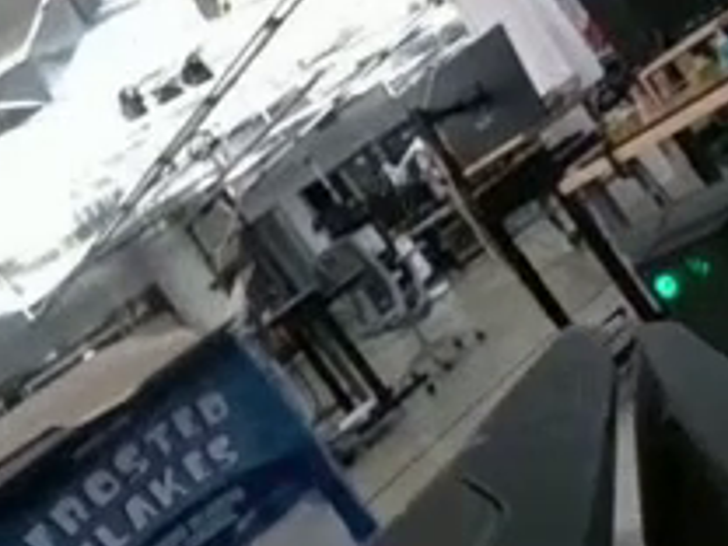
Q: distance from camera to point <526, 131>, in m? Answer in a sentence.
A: The z-distance from the camera to point <526, 131> is 4.72 metres.
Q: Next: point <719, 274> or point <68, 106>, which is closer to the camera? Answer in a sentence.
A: Of the two, point <719, 274> and point <68, 106>, the one nearest the camera is point <719, 274>.
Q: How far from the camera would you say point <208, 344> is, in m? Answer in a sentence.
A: The estimated depth of point <208, 344> from the camera is 0.63 metres.
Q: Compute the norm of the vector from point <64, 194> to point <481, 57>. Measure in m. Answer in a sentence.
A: In the real scene, point <64, 194> and point <481, 57> are separated by 2.02 metres, point to point.
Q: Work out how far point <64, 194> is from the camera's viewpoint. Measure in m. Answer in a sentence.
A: The z-distance from the camera to point <64, 194> is 5.37 metres.
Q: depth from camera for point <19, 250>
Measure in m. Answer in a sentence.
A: The range from the camera to point <19, 250> is 5.32 metres.
